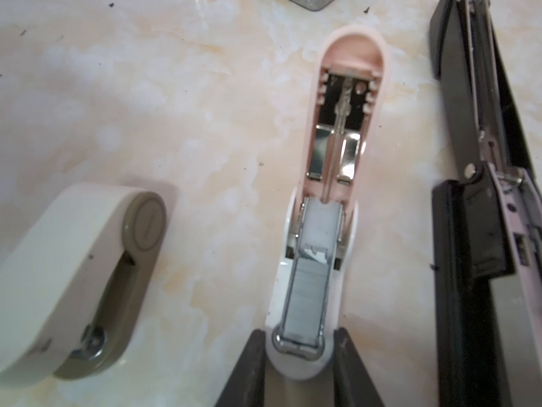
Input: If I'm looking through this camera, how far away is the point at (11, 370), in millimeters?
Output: 70 mm.
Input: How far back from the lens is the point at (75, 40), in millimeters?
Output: 184 mm.
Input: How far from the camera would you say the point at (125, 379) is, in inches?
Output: 4 in.
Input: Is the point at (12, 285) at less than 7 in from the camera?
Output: Yes.
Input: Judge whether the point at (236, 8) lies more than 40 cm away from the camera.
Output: No.
